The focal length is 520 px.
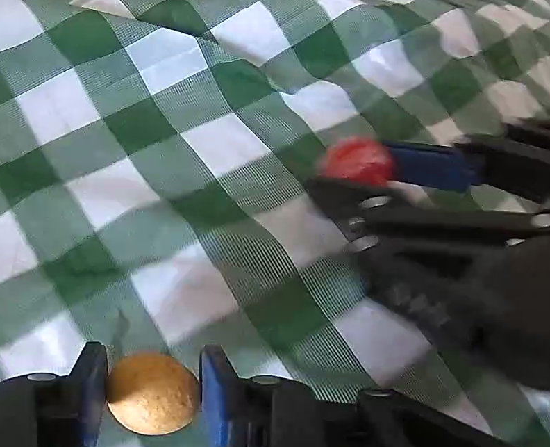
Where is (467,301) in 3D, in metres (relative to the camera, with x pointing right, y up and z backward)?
(0.050, -0.019, -0.125)

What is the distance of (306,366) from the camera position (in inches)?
7.49

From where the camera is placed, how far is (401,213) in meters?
0.159

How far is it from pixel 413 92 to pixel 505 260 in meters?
0.172

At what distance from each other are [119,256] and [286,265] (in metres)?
0.067

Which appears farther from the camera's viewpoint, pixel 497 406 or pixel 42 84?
pixel 42 84

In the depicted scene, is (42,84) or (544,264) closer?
(544,264)

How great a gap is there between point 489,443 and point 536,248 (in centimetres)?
7.0

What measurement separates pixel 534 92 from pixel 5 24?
0.299 m

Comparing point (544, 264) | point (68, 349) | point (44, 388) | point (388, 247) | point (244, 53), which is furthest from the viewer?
point (244, 53)

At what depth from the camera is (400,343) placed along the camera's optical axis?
0.203m

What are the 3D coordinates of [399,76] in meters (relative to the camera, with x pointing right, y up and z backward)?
(0.073, 0.081, -0.280)

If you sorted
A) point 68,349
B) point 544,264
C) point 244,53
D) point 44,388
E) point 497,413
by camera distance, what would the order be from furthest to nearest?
point 244,53 → point 497,413 → point 68,349 → point 544,264 → point 44,388

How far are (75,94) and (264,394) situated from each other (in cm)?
18.7

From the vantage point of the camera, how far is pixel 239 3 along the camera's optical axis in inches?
10.05

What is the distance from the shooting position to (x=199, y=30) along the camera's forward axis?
247 millimetres

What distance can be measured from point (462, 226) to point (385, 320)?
7.2 cm

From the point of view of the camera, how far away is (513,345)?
0.382 feet

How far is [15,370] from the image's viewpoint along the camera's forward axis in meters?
0.164

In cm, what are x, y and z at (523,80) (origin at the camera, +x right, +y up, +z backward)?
(16.1, 8.7, -29.2)

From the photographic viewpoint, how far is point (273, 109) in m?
0.257

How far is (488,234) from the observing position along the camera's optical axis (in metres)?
0.143

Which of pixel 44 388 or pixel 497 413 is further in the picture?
pixel 497 413
